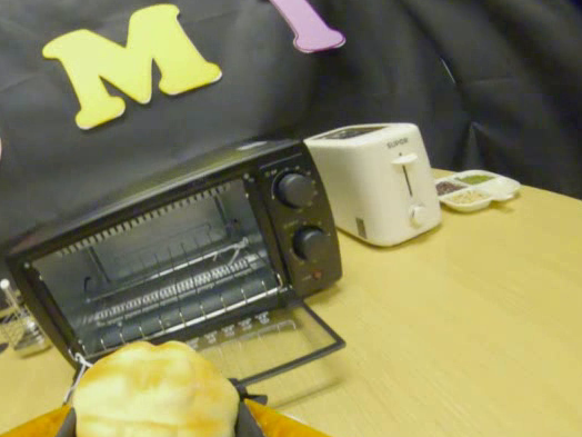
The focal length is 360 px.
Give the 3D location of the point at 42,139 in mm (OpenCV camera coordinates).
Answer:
(-498, -217, 625)

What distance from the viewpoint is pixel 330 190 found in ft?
1.710

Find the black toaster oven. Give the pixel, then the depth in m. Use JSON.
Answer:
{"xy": [179, 252], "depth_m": 0.534}

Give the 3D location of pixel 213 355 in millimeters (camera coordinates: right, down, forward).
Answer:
(-72, 156, 334)

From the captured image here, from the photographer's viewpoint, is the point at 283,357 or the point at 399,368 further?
the point at 283,357

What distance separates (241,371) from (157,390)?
0.208 meters

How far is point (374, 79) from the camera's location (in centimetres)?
88.0

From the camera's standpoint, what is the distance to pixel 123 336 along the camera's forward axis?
0.343 meters

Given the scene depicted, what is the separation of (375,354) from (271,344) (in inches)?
4.20

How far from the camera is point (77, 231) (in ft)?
0.953

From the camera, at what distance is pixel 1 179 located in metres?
0.588

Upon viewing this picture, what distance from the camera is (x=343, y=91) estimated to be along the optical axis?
0.849 meters

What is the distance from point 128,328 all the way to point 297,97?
0.668 metres

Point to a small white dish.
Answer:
(477, 189)

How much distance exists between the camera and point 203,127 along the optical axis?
73.5cm

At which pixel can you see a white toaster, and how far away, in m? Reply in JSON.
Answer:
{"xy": [380, 184], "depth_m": 0.433}

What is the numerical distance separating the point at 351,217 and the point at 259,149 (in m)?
0.193

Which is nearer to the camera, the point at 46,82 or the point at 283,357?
the point at 283,357

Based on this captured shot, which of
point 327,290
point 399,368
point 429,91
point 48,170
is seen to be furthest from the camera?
point 429,91

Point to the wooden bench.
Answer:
(495, 353)

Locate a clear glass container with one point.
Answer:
(19,325)

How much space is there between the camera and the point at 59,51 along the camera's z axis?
0.646 meters
